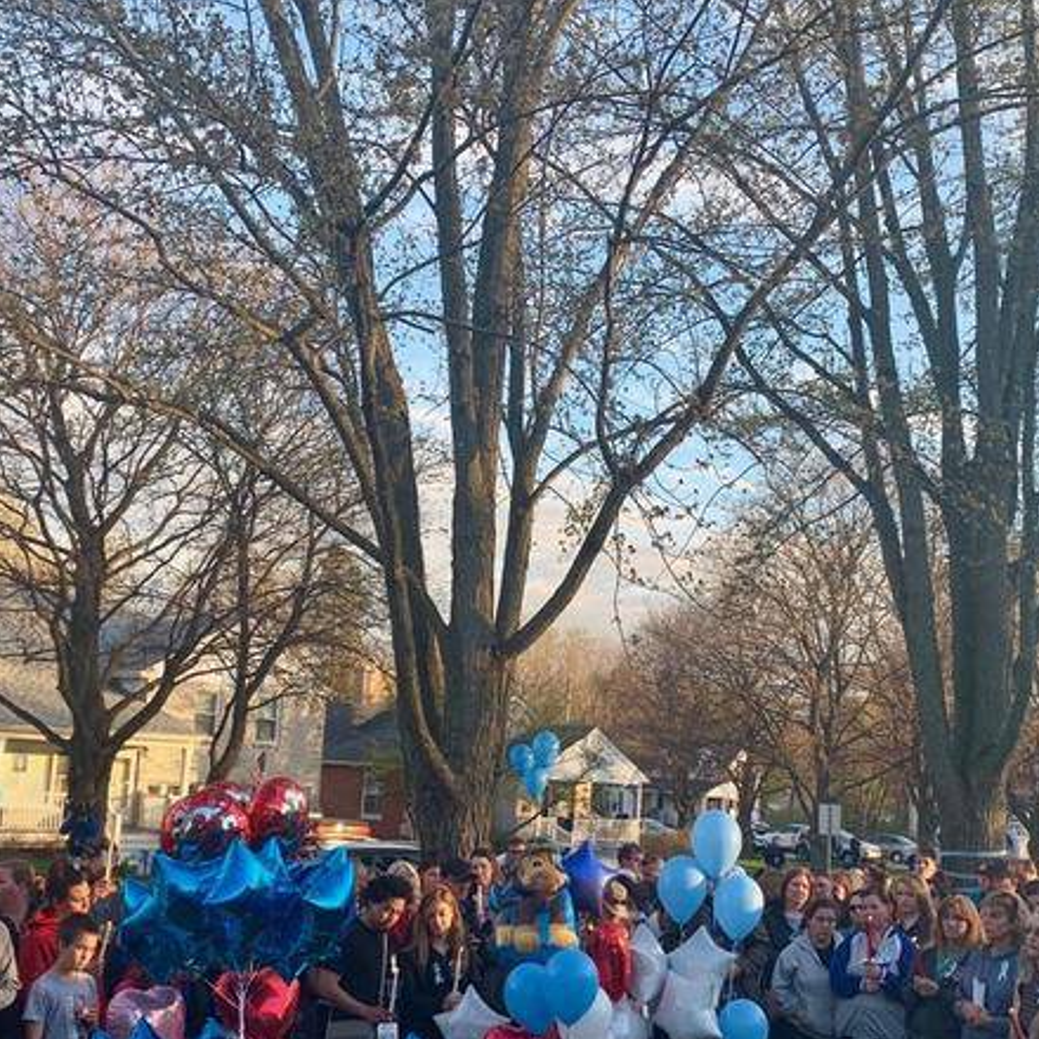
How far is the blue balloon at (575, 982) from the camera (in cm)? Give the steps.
Edge pixels: (567, 947), (567, 1026)
True size ≈ 37.0 cm
Size in the image = 1026 - 947 = 79 px
Focal length ≈ 1420 px
Depth = focal length · true size / size in the image = 1420 · 37.0 / 79 = 665.1 cm
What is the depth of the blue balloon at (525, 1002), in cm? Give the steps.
Edge pixels: (525, 961), (538, 1036)
True size ≈ 35.8 cm
Size in the image = √((538 - 525)² + (1036 - 961)²) = 76 px
Depth = focal length · true size / size in the image = 1420 · 35.8 / 76 = 668.9 cm
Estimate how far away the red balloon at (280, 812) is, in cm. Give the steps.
Edge pixels: (287, 776), (287, 848)
True size ≈ 32.4 cm
Size in the image = 848 - 776 = 72 px
Depth = focal length · true size / size in the image = 1420 · 32.4 / 72 = 639.0 cm
